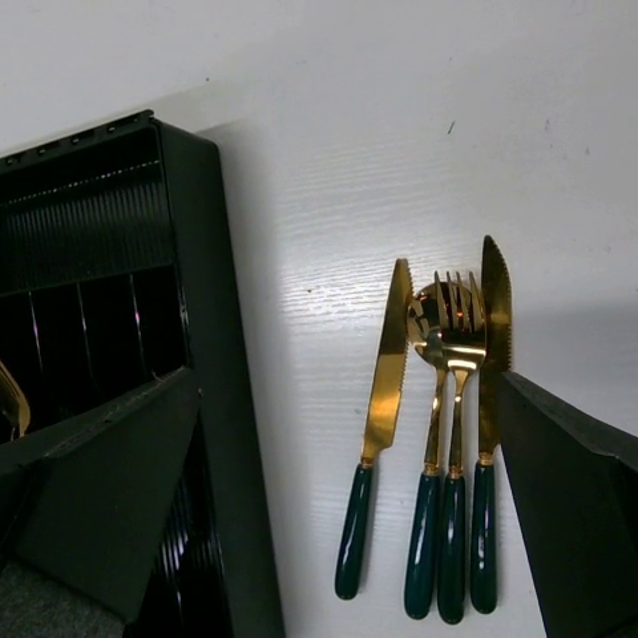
the utensils at (445, 532) depth estimate: 10.7 inches
left or right the utensils at (445, 532): right
